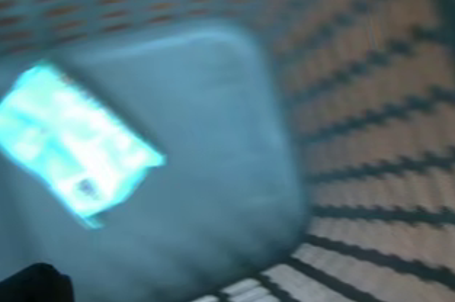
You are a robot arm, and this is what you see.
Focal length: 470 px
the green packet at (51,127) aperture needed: 71 mm
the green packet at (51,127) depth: 351 mm
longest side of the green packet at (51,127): 118 mm
